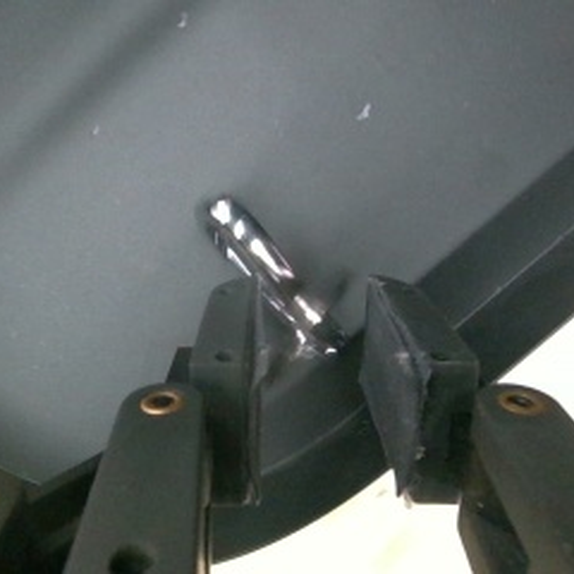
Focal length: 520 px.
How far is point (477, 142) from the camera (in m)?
0.125
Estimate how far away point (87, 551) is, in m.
0.049
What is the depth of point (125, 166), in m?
0.124
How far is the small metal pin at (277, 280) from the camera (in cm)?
12.6
